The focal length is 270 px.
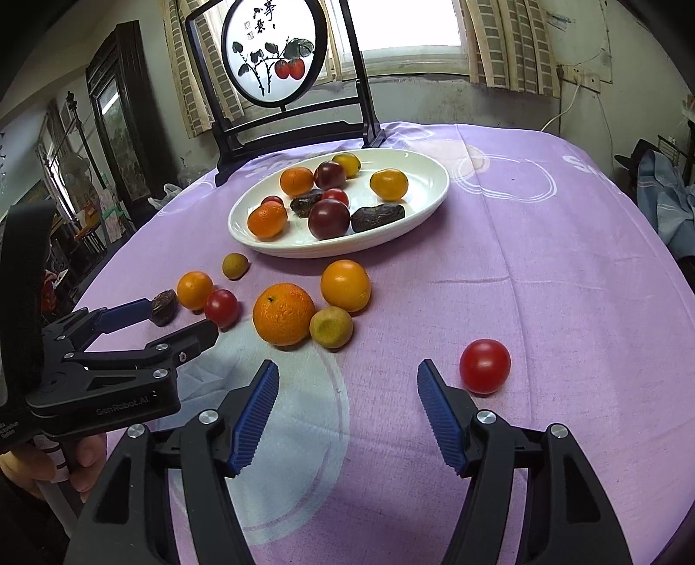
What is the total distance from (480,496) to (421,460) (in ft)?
0.264

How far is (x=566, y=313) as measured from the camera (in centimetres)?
14.9

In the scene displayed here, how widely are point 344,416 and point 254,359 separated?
0.079m

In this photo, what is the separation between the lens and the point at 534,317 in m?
0.155

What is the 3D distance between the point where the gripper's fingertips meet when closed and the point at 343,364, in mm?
39

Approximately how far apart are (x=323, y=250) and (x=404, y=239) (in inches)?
3.19

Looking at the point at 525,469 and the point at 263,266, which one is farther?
the point at 263,266

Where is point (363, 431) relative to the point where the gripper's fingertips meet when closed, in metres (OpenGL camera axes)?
(0.007, -0.038, -0.005)

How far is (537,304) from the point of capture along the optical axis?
16.2 cm

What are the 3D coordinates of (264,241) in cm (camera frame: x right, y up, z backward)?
(-8.9, 5.7, -26.8)

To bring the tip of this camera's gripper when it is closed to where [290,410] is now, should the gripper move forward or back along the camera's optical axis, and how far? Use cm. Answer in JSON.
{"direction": "forward", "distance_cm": 2.1}

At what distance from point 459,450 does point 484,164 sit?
37.9cm

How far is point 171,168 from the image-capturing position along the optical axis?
1259 mm

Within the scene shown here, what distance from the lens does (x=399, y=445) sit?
12.5 centimetres

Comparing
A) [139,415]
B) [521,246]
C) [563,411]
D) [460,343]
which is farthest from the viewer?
[521,246]

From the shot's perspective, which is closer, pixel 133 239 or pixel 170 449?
pixel 170 449

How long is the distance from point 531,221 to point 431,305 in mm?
156

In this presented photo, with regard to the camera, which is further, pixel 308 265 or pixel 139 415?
pixel 308 265

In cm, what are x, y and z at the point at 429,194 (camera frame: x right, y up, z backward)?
(8.8, 11.0, -26.7)

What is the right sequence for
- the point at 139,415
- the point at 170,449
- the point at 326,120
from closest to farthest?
the point at 170,449 < the point at 139,415 < the point at 326,120

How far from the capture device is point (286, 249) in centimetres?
20.7

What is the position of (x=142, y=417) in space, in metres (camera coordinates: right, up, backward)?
(-0.091, -0.053, -0.082)

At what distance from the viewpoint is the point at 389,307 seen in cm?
19.2

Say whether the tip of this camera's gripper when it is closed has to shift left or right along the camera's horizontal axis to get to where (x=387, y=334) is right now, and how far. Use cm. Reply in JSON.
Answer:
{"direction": "right", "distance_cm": 2.5}

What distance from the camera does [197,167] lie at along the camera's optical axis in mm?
1293

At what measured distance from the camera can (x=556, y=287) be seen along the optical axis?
0.543ft

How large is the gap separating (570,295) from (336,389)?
7.45 inches
